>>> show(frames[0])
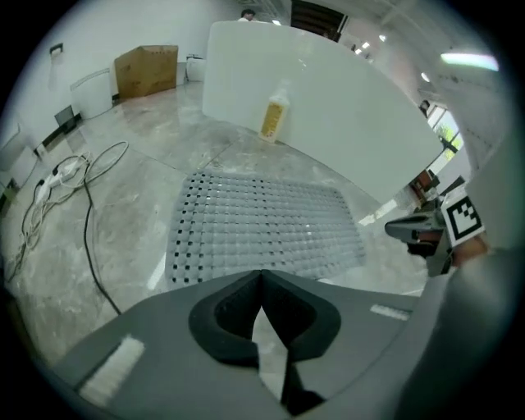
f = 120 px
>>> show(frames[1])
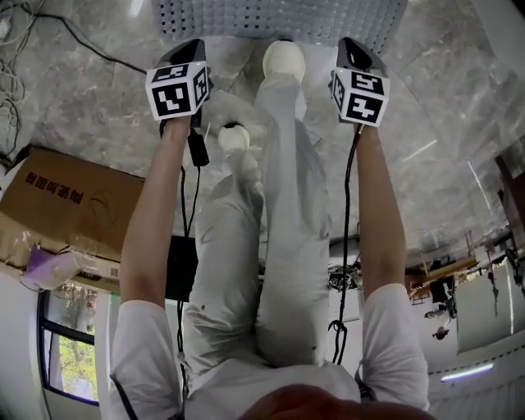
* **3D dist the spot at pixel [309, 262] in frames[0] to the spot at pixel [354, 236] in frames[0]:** 26 cm
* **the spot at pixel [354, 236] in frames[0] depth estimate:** 42 cm
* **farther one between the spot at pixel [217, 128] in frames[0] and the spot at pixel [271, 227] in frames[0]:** The spot at pixel [217, 128] in frames[0]
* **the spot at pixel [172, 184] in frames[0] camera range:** 32 cm
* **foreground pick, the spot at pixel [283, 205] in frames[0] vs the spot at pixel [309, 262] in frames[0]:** The spot at pixel [309, 262] in frames[0]
